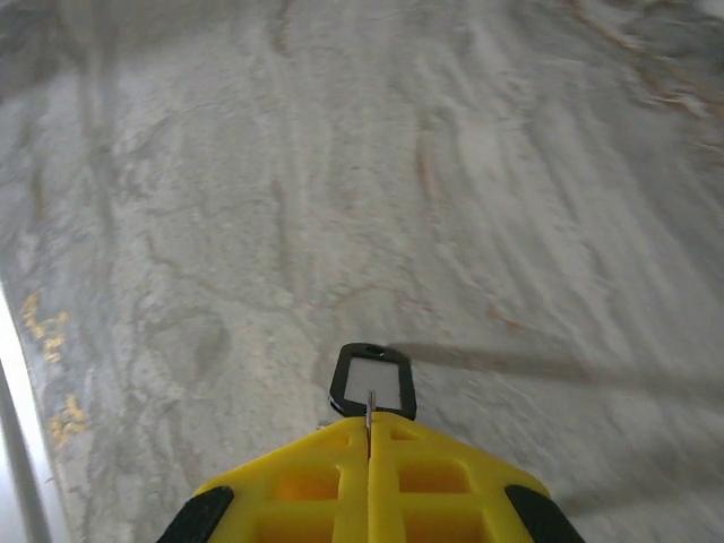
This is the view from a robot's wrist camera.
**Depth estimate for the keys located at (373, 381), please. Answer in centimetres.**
12.3 centimetres

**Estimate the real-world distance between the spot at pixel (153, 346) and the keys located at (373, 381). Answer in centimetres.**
9.7 centimetres

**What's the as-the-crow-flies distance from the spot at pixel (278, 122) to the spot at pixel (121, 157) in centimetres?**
7.9 centimetres

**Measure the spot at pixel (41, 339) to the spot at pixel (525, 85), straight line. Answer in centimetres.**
21.9 centimetres

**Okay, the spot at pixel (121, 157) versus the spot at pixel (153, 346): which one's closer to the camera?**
the spot at pixel (153, 346)

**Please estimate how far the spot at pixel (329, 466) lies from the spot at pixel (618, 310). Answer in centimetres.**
10.1 centimetres

